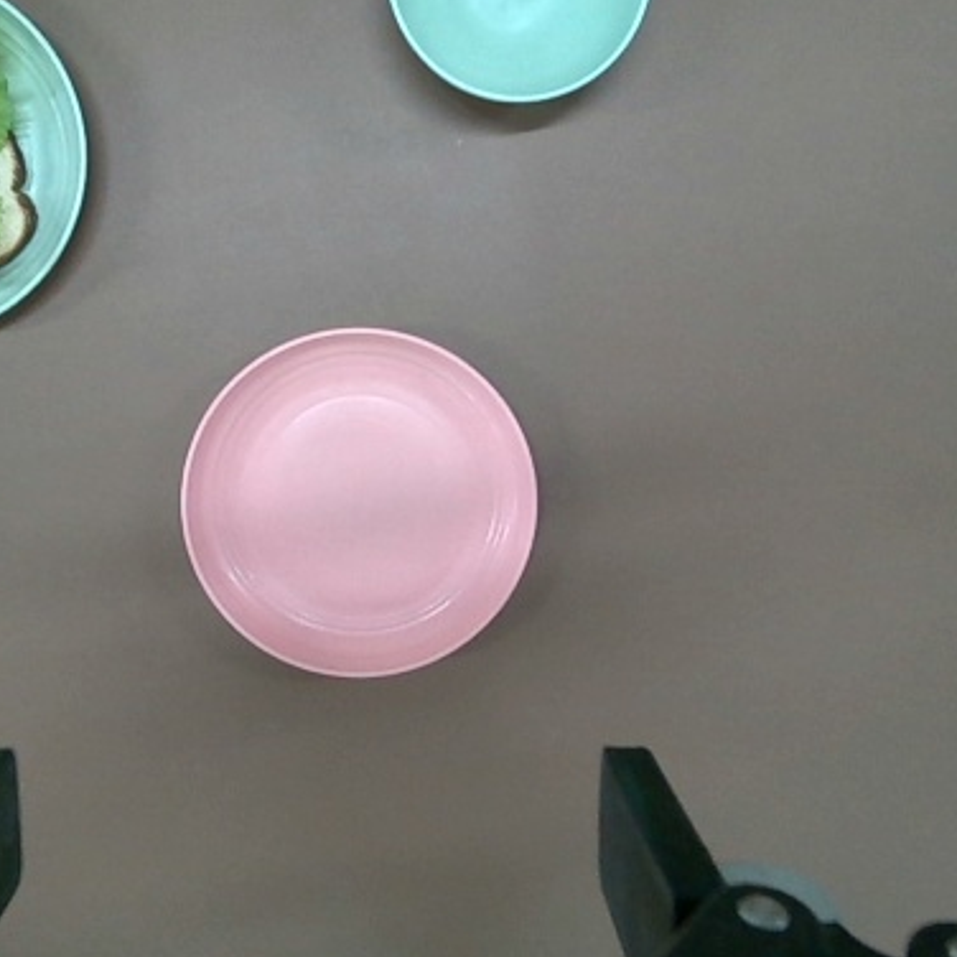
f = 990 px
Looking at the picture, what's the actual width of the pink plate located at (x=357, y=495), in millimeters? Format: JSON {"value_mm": 198}
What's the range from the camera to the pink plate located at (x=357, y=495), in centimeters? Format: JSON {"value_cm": 57.2}
